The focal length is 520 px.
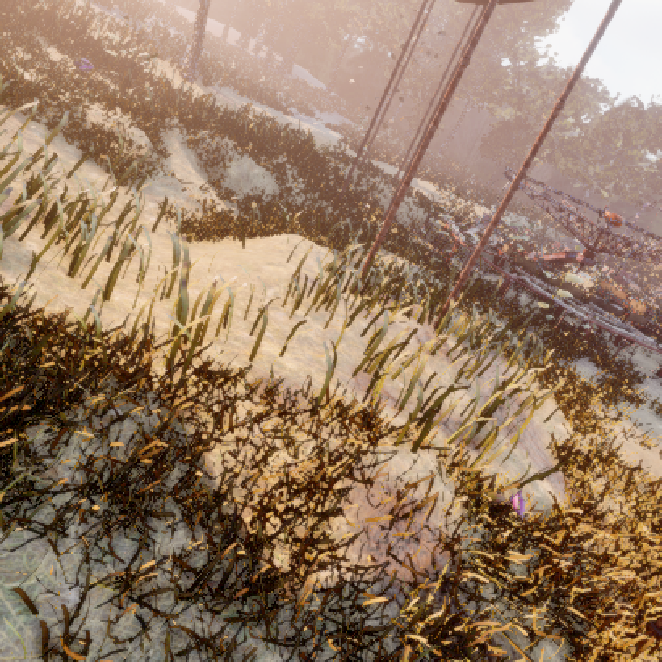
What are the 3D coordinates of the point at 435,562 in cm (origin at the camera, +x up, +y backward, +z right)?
(-220, -518, 99)

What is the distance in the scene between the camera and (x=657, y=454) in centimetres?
1198

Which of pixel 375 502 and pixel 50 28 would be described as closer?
pixel 375 502

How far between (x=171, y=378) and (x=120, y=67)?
19846mm

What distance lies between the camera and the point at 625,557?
7702 millimetres

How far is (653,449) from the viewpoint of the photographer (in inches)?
476

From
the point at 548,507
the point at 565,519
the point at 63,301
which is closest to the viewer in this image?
the point at 63,301

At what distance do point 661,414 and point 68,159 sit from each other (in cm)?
1629

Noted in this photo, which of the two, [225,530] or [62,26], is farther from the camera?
[62,26]

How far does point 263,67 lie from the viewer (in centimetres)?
6745

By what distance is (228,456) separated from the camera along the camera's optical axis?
5357mm

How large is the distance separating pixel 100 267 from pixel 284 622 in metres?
6.26

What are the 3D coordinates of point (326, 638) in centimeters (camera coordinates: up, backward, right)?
(-217, -389, -3)

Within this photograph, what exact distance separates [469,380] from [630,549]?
3.69 meters

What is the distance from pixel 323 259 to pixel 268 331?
4.80m

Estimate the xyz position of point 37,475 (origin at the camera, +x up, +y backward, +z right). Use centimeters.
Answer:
(-114, -424, -236)

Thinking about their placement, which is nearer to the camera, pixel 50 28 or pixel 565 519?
pixel 565 519

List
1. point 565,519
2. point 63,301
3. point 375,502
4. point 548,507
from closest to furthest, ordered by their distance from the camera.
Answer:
point 375,502 < point 63,301 < point 565,519 < point 548,507

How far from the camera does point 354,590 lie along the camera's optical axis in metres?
4.40

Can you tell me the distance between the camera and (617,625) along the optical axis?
6.73 metres

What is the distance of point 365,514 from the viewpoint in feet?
17.3

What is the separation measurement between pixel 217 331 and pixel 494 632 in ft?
15.2

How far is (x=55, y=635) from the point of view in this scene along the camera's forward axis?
11.8ft
